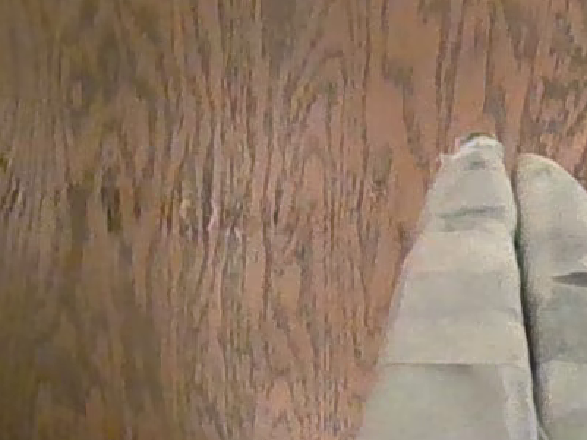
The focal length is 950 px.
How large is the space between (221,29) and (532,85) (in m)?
0.175

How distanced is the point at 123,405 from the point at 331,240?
0.526 ft

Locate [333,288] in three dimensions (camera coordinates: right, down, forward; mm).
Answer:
(25, 40, 547)

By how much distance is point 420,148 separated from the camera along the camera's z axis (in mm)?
526

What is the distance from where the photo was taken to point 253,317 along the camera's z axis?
0.556 m

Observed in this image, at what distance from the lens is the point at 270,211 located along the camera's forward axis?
0.544 meters

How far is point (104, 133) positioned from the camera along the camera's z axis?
0.547 m

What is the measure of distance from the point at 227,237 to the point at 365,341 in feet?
0.328

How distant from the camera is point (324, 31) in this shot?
1.714 ft

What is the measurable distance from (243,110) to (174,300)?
0.118 m

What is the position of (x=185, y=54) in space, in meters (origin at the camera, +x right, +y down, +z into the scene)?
(-0.058, -0.091, 0.534)

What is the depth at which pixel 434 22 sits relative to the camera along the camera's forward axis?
51.5cm

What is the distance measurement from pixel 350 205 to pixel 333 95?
0.063 metres

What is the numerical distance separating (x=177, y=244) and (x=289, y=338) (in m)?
0.084

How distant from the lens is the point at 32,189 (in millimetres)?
558

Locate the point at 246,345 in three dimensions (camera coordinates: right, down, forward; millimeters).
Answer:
(-25, 74, 560)

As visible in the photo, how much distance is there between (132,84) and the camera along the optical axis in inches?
21.28

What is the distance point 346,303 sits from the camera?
54.8cm
